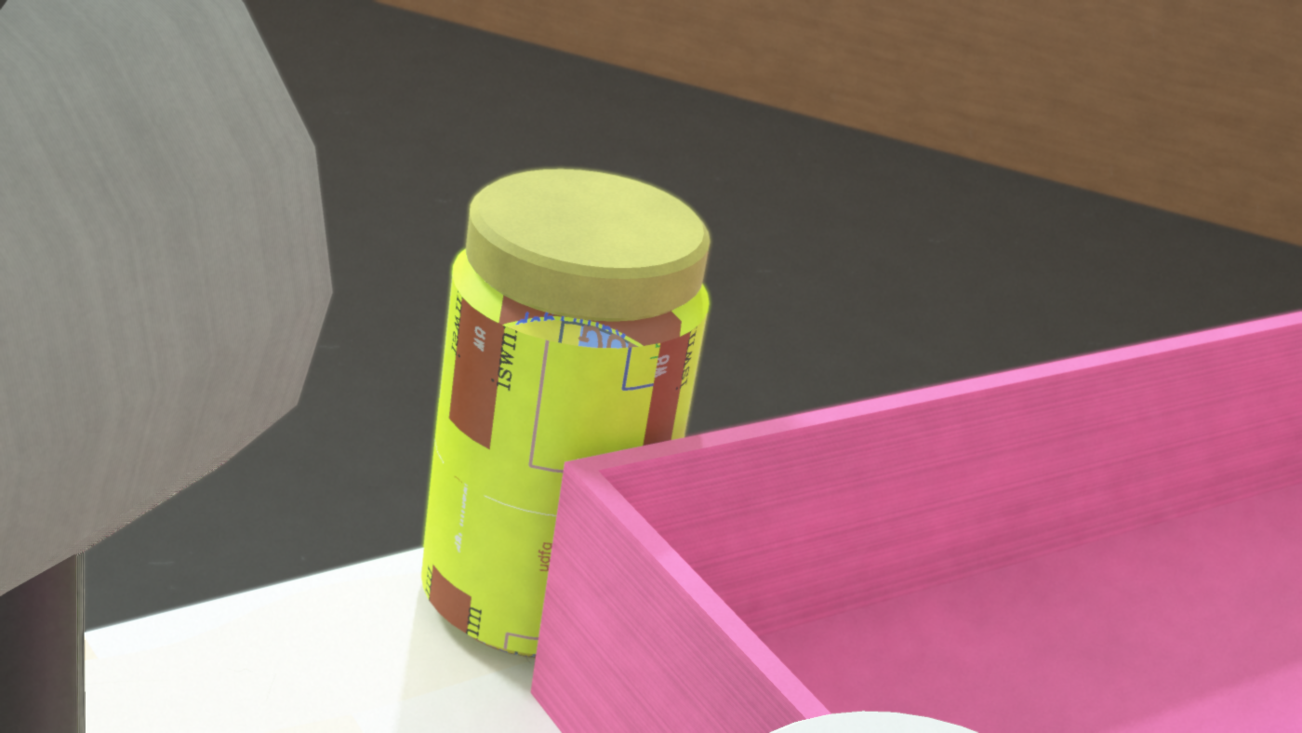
**Range to the jar at (x=551, y=376)? Reply in plain English.**
Looking through the camera, the jar at (x=551, y=376) is about 0.44 m away.

**Find the distance between the point at (x=326, y=505) and the jar at (x=551, y=376). Reply in plain English.**
From the point at (x=326, y=505) to the jar at (x=551, y=376) it is 1.46 m.

**Answer this for the image: the point at (x=500, y=321) closer to the camera than the point at (x=883, y=238)? Return a boolean.**
True

**If I'm looking through this camera, how far away is the point at (x=718, y=585)? Reply in plain English.**
Looking through the camera, the point at (x=718, y=585) is about 0.49 m away.

**How far does the camera sit from the point at (x=310, y=111)? Reply in plain English.**
The range from the camera to the point at (x=310, y=111) is 2.78 m.

**The point at (x=326, y=505) — depth? Reply in plain English.**
In this image, the depth of the point at (x=326, y=505) is roughly 1.86 m.

**At what distance from the camera does the point at (x=281, y=65) appear? Reply in plain English.**
By my estimate, the point at (x=281, y=65) is 2.93 m from the camera.

**If I'm looking through this camera, how far away is the point at (x=764, y=60)? Reply in plain English.**
Relative to the camera, the point at (x=764, y=60) sits at a depth of 3.08 m.

